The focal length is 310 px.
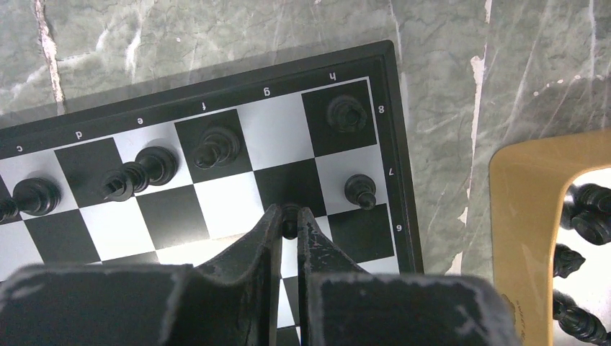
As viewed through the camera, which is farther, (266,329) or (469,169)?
(469,169)

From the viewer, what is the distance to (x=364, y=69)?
0.14m

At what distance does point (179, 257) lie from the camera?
0.17m

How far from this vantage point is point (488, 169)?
6.90 inches

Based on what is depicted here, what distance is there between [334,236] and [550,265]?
97 mm

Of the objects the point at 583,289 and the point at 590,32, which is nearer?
the point at 590,32

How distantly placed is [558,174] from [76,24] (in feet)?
0.77

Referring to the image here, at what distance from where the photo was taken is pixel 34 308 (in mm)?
32

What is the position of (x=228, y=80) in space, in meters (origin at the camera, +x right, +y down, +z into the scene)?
(-0.036, -0.045, 0.147)

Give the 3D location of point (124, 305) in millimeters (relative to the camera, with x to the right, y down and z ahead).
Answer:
(-19, 13, 32)

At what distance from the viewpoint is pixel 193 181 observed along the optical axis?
15.8 centimetres

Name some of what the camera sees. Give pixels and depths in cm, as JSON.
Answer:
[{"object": "pawn", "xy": [359, 191], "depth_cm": 15.0}]

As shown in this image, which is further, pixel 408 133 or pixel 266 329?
pixel 408 133

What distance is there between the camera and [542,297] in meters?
0.14

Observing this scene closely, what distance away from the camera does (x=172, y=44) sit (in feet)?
0.52

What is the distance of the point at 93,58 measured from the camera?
15.9 cm

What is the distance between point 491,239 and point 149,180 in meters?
0.19

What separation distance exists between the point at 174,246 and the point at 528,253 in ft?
0.59
